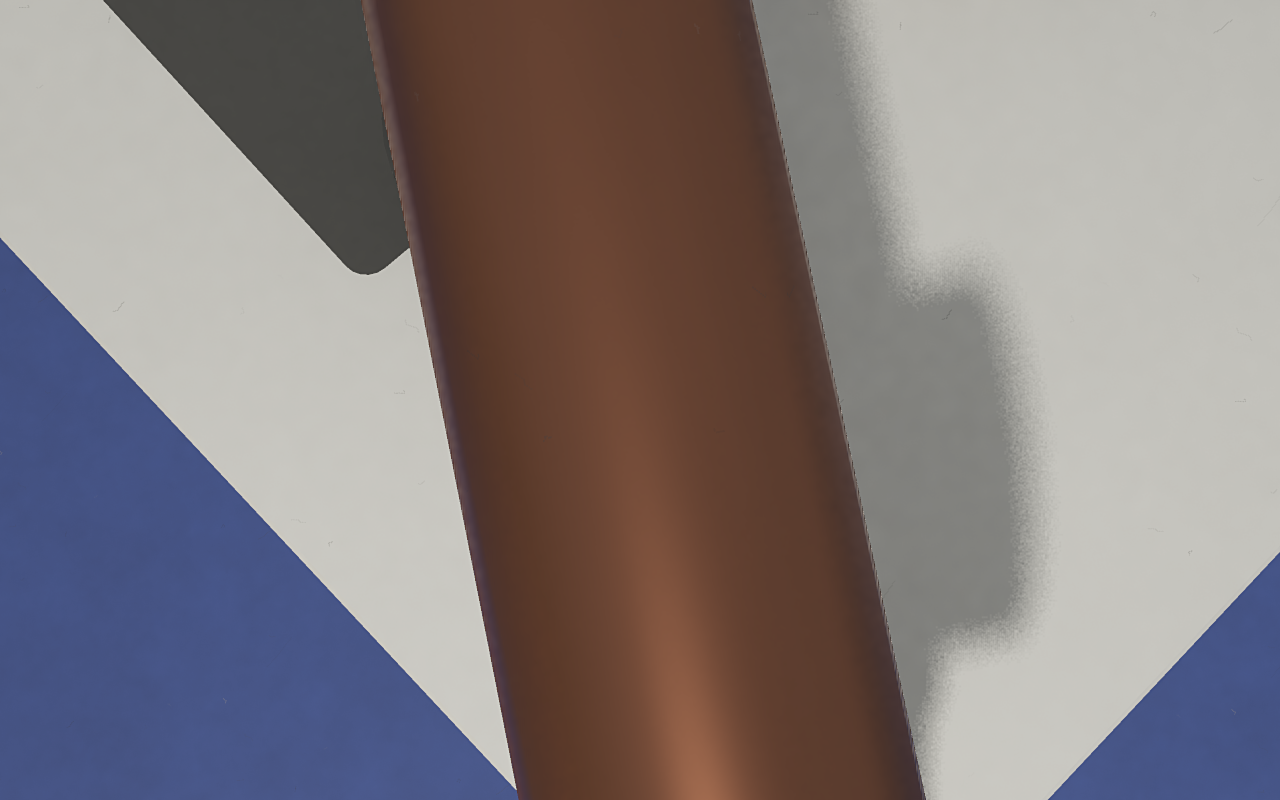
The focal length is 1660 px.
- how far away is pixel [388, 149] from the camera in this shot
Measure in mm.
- approximately 695 mm
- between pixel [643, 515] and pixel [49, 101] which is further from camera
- pixel [49, 101]
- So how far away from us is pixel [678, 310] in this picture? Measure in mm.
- approximately 296 mm
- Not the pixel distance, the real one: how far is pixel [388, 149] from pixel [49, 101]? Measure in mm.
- approximately 164 mm
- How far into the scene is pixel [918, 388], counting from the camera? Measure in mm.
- approximately 703 mm
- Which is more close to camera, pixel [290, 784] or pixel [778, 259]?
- pixel [778, 259]
